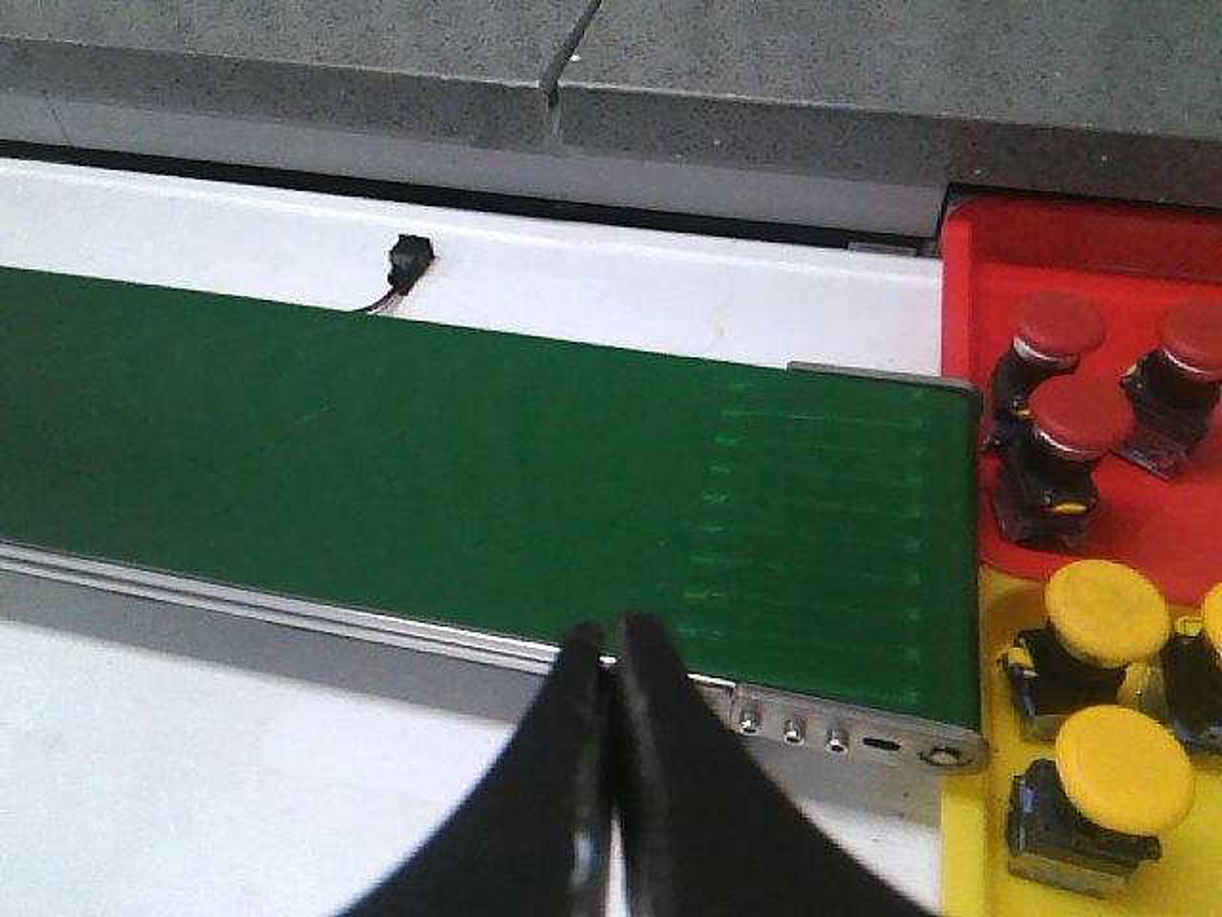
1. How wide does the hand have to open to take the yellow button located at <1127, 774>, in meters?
Approx. 0.037 m
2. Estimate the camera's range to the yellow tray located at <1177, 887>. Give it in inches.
Approx. 12.7 in
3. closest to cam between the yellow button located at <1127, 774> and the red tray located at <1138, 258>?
The yellow button
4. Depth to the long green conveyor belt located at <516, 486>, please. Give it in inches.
Approx. 14.6 in
